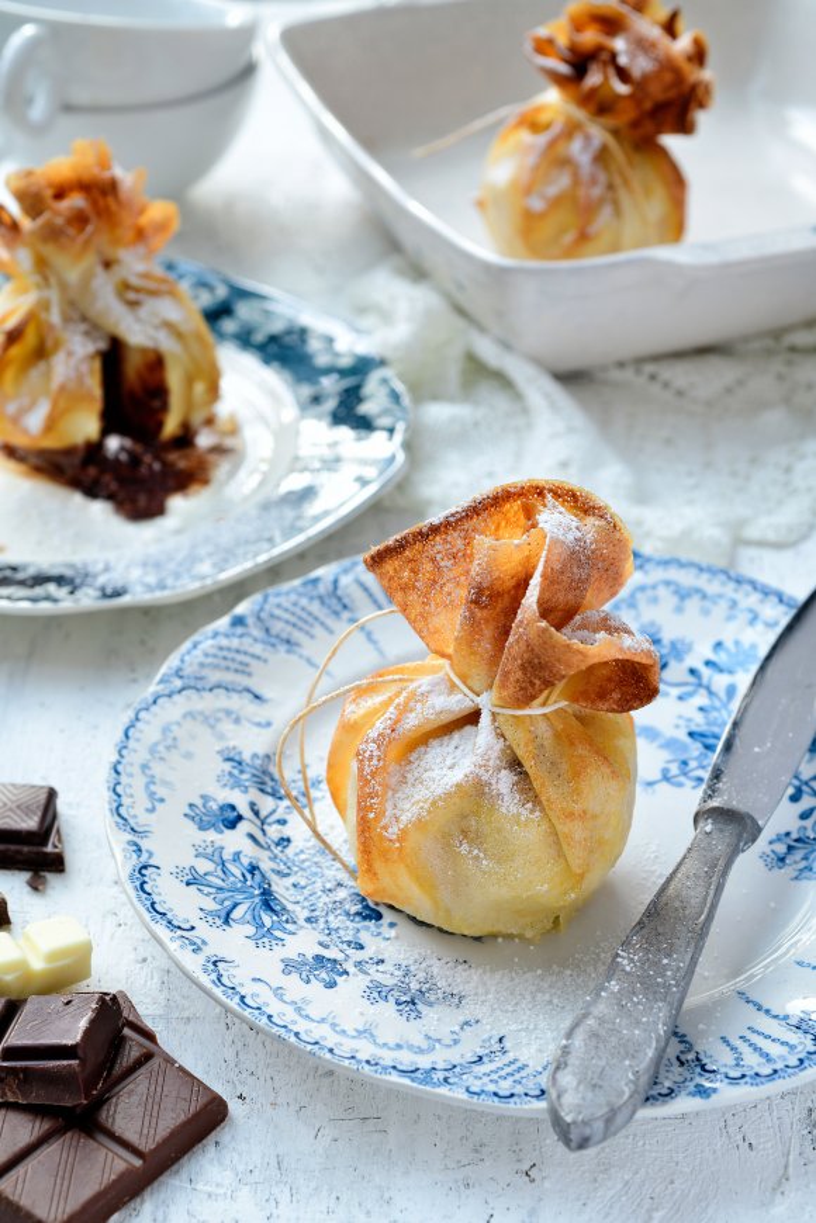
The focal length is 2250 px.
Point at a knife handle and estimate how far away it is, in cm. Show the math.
Pixel: (643, 993)
Edge pixels: (567, 1144), (733, 813)
Size in pixels = sqrt((733 - 567)**2 + (1144 - 813)**2) = 370 px
Real size ~ 9.0 cm
Depth = focal length * real size / size in pixels = 2250 * 9.0 / 370 = 54.7 cm
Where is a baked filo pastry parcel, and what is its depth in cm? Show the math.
Pixel: (497, 717)
Edge pixels: (459, 932), (543, 481)
Size in pixels = sqrt((543 - 459)**2 + (932 - 481)**2) = 459 px
Real size ~ 12.4 cm
Depth = focal length * real size / size in pixels = 2250 * 12.4 / 459 = 60.8 cm
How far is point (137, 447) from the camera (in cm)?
85.4
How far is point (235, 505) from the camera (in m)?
0.814
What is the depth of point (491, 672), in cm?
60.8
